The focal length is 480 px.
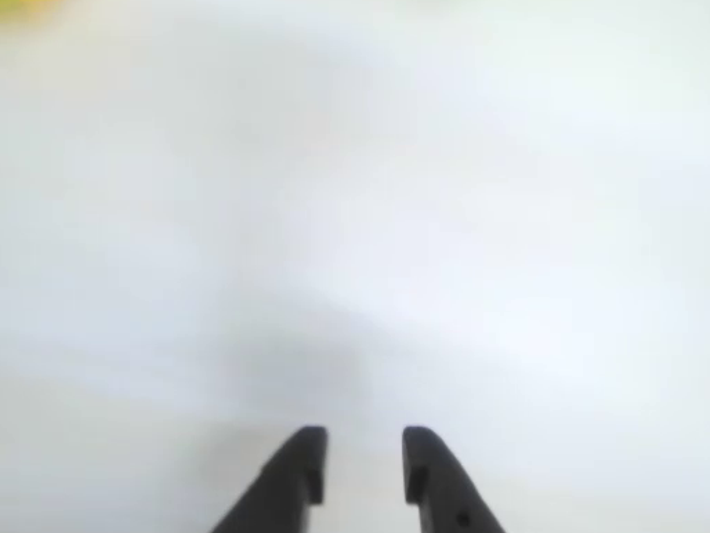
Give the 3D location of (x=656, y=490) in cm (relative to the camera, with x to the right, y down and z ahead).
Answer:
(10.0, 7.5, 16.4)

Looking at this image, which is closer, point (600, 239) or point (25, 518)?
point (25, 518)

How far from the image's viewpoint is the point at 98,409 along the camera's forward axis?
0.129 meters

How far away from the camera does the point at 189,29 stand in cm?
16.2

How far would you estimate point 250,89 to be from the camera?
162 mm

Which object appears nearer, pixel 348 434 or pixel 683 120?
pixel 348 434

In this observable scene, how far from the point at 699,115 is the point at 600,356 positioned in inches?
4.22

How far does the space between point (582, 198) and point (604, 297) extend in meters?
0.036

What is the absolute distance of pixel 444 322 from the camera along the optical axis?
0.161 m

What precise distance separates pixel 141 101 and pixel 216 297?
0.223ft

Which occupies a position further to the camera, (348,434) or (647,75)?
(647,75)

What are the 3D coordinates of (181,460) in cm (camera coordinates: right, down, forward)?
(-5.0, 5.6, 13.1)

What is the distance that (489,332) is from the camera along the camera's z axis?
0.164m

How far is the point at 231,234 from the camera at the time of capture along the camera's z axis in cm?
15.0

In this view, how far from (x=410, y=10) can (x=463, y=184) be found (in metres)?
0.067

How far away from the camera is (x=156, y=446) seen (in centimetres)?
13.0

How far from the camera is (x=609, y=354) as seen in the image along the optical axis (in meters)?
0.171

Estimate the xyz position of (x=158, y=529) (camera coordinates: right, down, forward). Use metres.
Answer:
(-0.055, 0.073, 0.126)

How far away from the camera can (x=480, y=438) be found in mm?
154

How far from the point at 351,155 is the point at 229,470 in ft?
0.353

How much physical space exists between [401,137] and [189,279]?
3.39 inches
